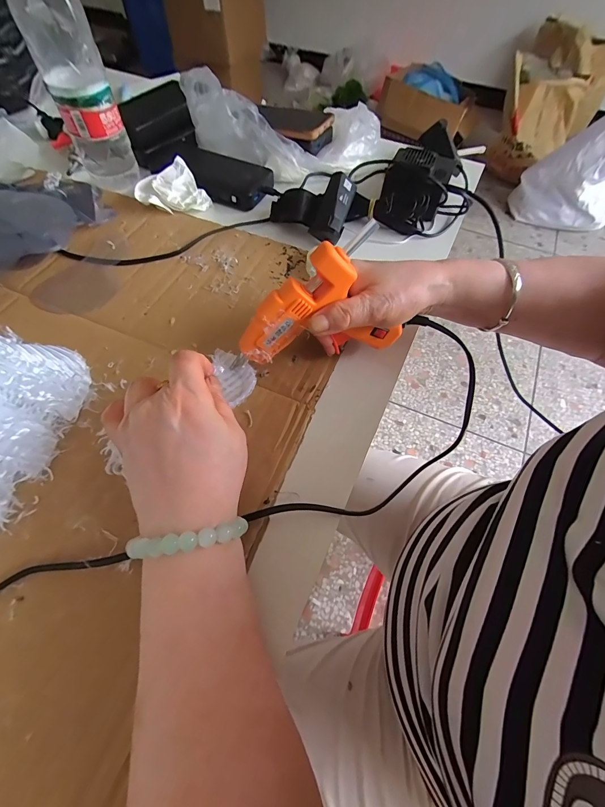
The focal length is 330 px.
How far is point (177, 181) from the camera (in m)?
0.399
